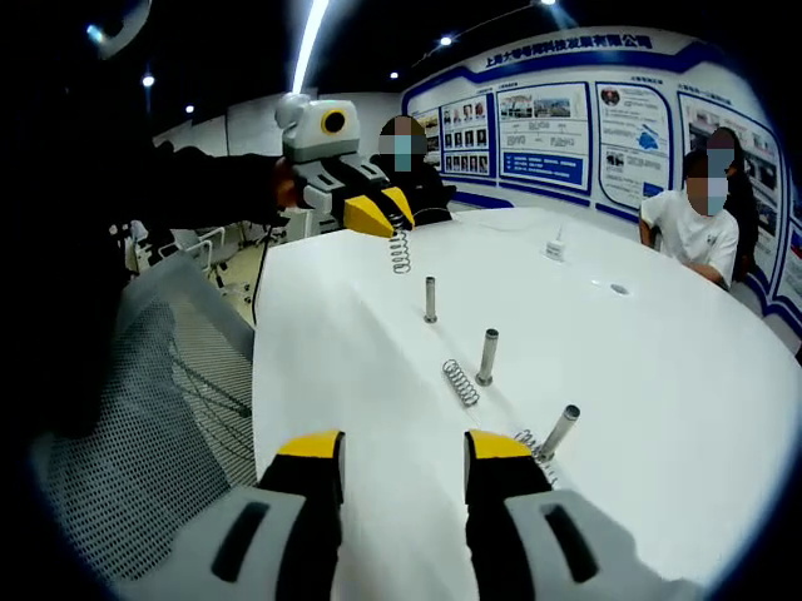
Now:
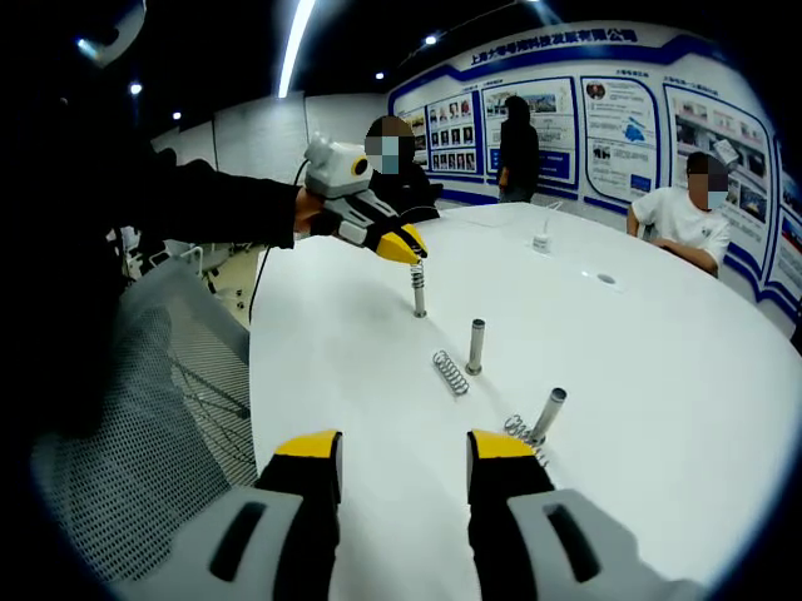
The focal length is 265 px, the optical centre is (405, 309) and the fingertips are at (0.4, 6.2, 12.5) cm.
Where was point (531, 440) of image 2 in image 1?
[540, 455]
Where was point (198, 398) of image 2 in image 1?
[200, 395]
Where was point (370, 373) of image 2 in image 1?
[376, 379]
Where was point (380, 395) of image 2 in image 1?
[386, 402]
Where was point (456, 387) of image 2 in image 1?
[466, 397]
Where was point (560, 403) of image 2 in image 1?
[573, 421]
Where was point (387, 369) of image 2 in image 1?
[395, 376]
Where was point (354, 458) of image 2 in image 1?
[356, 459]
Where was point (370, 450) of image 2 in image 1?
[373, 451]
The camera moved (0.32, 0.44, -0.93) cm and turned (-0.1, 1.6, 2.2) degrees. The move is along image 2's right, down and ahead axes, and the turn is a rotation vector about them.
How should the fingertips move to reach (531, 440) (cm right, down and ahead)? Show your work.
Match in image 1: (540, 455)
Lens distortion: too large to triangulate
Estimated depth ≈ 17.4 cm
Right of the camera ≈ 10.0 cm
Down from the camera ≈ 10.4 cm
Offset = (right, down, depth) − fingertips = (10.0, 10.4, 17.4) − (0.4, 6.2, 12.5) = (9.6, 4.2, 4.9) cm
Between the fingers? no
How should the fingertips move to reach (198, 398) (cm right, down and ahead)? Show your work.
Match in image 1: (200, 395)
Lens distortion: too large to triangulate
Estimated depth ≈ 19.4 cm
Right of the camera ≈ -20.7 cm
Down from the camera ≈ 9.0 cm
Offset = (right, down, depth) − fingertips = (-20.7, 9.0, 19.4) − (0.4, 6.2, 12.5) = (-21.1, 2.8, 6.9) cm
Between the fingers? no
